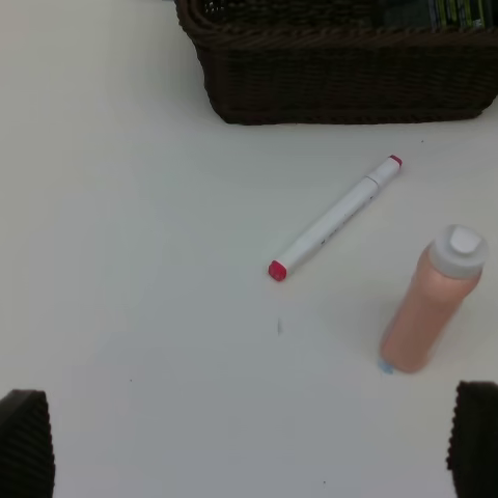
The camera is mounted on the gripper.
**Question:** To get the dark brown basket seen at (284, 61) over to the marker seen at (371, 184), would it have to go right or left in the image?
**Answer:** right

**Question:** For the pink bottle seen at (450, 265), the stationary target, which direction must the dark brown basket seen at (284, 61) be moved horizontally in the image?
**Answer:** right

**Question:** The marker seen at (371, 184) remains still. In the picture, must the dark brown basket seen at (284, 61) travel down or up to get to it?
**Answer:** down

**Question:** Depth from the camera, the pink bottle seen at (450, 265) as reference: is the marker seen at (371, 184) farther or closer?
**Answer:** farther

**Question:** Would a 60 millimetres gap between the fingers be too small for the pink bottle seen at (450, 265)? Write 1 for yes and 0 for no.
**Answer:** 0

**Question:** Considering only the vertical axis of the image, is the pink bottle seen at (450, 265) down or up from the dark brown basket seen at (284, 61)?
**Answer:** down

